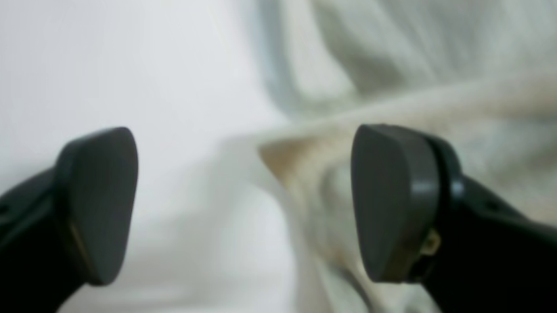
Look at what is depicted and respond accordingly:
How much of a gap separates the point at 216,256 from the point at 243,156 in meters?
0.07

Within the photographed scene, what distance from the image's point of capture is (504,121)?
144 millimetres

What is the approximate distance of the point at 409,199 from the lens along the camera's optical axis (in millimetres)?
75

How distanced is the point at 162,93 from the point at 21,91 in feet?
0.37

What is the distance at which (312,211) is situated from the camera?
0.18 m

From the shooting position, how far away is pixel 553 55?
0.437ft

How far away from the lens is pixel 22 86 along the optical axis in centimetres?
22.8

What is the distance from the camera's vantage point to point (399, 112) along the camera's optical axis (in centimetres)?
15.0

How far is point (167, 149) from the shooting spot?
0.20 metres

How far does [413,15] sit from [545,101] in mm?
55

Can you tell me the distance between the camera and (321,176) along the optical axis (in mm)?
171

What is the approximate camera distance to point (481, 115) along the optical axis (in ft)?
0.47

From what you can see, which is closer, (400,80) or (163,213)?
(400,80)

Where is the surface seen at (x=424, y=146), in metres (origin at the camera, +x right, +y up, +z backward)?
(0.030, 0.002, -0.080)

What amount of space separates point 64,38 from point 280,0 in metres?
0.13

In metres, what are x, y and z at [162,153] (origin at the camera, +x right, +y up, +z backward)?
(-0.065, 0.002, -0.202)

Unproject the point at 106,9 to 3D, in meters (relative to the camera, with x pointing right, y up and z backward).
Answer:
(-0.089, 0.076, -0.187)

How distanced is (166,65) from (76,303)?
220mm

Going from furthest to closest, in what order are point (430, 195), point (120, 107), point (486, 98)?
point (120, 107) → point (486, 98) → point (430, 195)

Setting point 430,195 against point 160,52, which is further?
point 160,52

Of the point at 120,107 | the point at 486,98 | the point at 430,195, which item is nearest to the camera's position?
the point at 430,195
